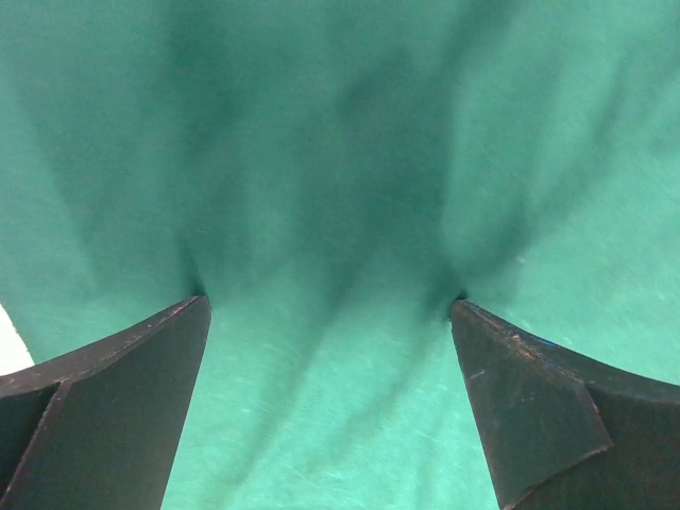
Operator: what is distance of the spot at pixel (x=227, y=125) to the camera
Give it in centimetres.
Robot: It's about 12.5 cm away.
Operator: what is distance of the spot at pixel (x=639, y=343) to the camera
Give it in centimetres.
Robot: It's about 15.3 cm away.
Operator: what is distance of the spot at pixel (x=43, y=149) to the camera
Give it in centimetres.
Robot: It's about 13.2 cm away.
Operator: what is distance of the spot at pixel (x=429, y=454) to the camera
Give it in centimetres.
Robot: It's about 18.8 cm away.
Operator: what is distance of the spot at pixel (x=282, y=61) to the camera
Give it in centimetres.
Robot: It's about 11.6 cm away.
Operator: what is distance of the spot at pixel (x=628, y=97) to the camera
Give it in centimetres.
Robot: It's about 11.5 cm away.
